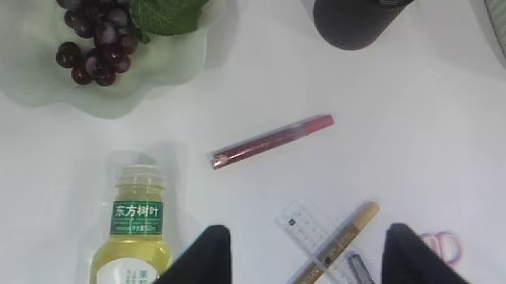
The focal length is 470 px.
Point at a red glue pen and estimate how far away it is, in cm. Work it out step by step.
Location: (271, 139)
Endpoints: (210, 162), (333, 116)
Size in the image = sqrt((333 - 210)^2 + (162 - 116)^2) = 131 px
Physical size: about 13.3 cm
Distance from the camera = focal length * physical size / size in the image = 470 * 13.3 / 131 = 47.7 cm
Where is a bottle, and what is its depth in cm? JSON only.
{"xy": [130, 254], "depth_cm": 37.2}
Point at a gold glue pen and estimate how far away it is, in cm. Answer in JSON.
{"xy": [361, 219], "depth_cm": 47.2}
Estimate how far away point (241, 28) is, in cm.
49.7
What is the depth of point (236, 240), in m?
0.450
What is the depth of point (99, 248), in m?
0.389
